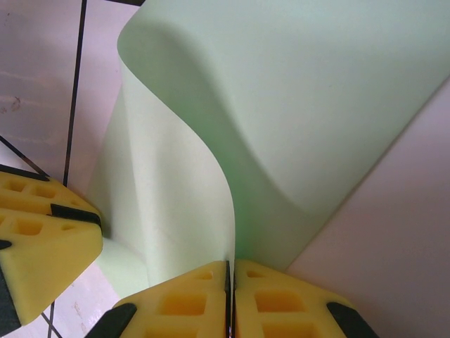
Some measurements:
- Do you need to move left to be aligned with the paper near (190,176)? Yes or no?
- Yes.
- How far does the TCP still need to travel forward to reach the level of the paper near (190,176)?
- 0.021m in the pointing direction.
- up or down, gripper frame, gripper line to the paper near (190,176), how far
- Move 0.026m up.
